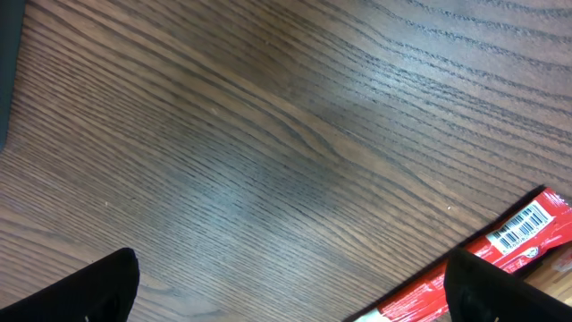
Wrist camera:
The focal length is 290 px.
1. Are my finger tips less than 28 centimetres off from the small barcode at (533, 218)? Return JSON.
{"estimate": true}
